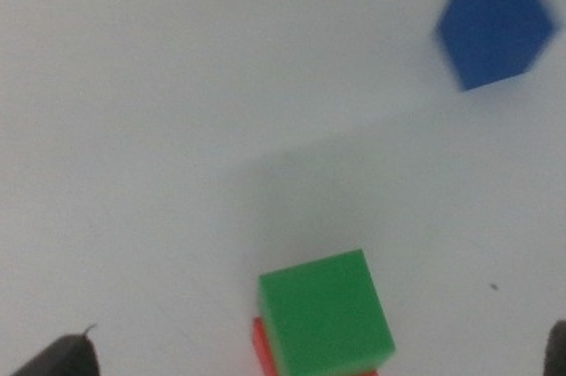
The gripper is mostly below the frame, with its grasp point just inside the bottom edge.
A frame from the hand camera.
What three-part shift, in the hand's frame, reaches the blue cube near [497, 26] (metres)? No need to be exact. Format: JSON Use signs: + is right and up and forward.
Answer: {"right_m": 0.12, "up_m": 0.00, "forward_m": 0.35}
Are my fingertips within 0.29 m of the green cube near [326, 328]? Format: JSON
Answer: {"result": true}
